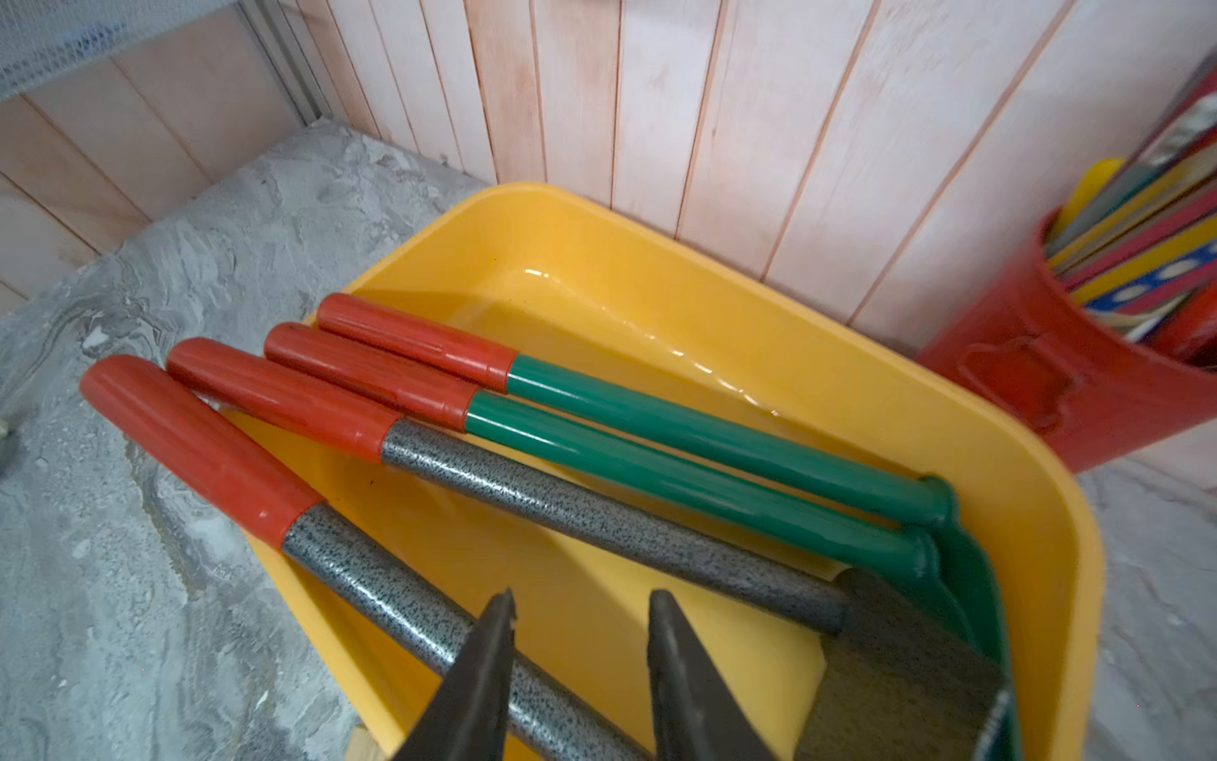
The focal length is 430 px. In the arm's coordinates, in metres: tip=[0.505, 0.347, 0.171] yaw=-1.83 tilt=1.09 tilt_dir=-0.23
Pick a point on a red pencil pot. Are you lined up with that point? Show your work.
Red pencil pot: pixel (995, 350)
Spot straight below the gripper: (603, 667)
Offset right in the image: about 0.183 m
Offset up in the image: about 0.109 m
Image right, in the arm's axes = (cos(yaw), sin(yaw)) = (cos(-1.83), sin(-1.83)) = (-0.256, -0.967)
Image up, in the arm's axes = (-sin(yaw), cos(yaw)) = (0.967, -0.256)
Move = offset right * image right + offset up * image up = 0.183 * (-0.256, -0.967) + 0.109 * (0.967, -0.256) = (0.059, -0.205) m
Target = tip + move = (0.505, 0.347) + (0.059, -0.205) = (0.564, 0.142) m
Length of the move = sqrt(0.059^2 + (-0.205)^2) = 0.213 m
Lined up (within 0.02 m)? 0.213 >= 0.02, so no
